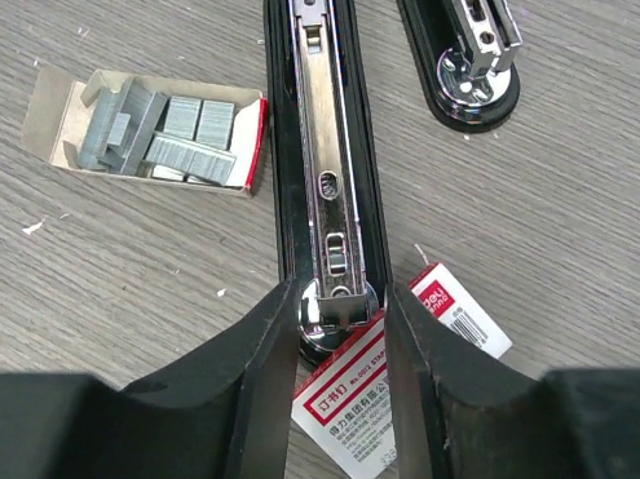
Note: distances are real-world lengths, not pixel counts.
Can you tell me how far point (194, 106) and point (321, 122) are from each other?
59 mm

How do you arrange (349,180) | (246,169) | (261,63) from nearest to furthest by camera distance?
(349,180) < (246,169) < (261,63)

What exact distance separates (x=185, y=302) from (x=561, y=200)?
14.8cm

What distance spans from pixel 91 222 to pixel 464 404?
178 mm

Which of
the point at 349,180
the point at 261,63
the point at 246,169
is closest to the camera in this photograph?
the point at 349,180

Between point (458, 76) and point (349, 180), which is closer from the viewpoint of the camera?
point (349, 180)

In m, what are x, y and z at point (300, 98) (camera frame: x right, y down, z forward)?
(-0.006, -0.048, 0.174)

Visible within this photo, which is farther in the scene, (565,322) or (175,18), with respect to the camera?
(175,18)

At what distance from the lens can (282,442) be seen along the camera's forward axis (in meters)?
0.129

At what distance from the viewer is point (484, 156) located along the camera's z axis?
196 mm

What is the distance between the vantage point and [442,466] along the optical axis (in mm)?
71

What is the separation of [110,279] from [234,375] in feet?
0.428

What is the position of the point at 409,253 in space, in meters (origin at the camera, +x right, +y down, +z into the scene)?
(0.034, 0.005, 0.190)

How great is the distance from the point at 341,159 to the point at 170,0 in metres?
0.116

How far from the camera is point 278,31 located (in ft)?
0.656

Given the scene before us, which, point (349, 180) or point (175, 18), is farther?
point (175, 18)

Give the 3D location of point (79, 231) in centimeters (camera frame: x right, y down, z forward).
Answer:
(-9.3, -0.3, 20.0)

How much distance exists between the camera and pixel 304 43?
17.8 centimetres

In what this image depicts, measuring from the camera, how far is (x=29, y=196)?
205 millimetres

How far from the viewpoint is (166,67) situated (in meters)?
0.213

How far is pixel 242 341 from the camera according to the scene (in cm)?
10.0

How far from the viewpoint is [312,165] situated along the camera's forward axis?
16.9 centimetres

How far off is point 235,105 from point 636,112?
0.161 metres
